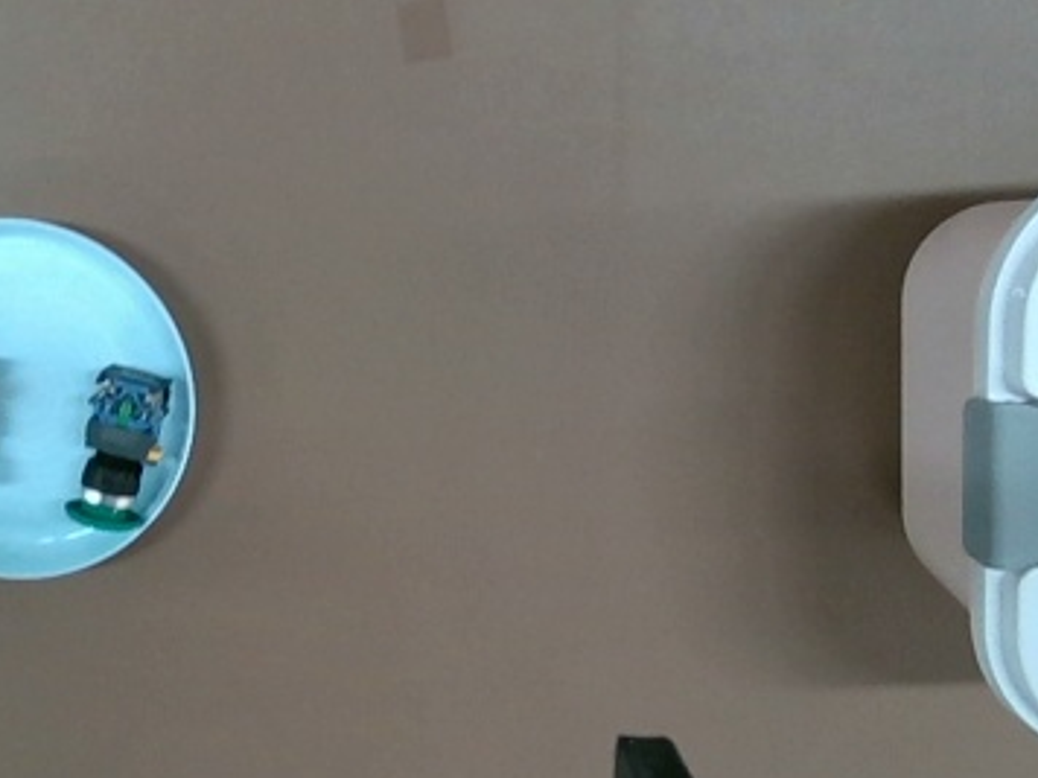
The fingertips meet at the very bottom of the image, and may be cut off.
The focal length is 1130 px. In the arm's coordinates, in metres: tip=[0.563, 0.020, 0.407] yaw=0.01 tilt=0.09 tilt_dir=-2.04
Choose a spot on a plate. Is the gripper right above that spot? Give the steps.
Plate: pixel (30, 295)
Going straight down, the gripper lands at: (371, 322)
Offset right in the image ≈ -0.172 m
Offset up in the image ≈ 0.017 m
Image right, in the arm's axes = (cos(yaw), sin(yaw)) = (cos(0.01), sin(0.01)) = (1.000, 0.010)
Image up, in the arm's axes = (-sin(yaw), cos(yaw)) = (-0.010, 1.000)
Move = offset right × image right + offset up × image up = -0.172 × (1.000, 0.010) + 0.017 × (-0.010, 1.000) = (-0.172, 0.015) m
New position = tip + move = (0.563, 0.020) + (-0.172, 0.015) = (0.391, 0.035) m
Length of the move = √((-0.172)² + 0.015²) = 0.173 m
Lined up (within 0.02 m)? 0.173 ≥ 0.02, so no
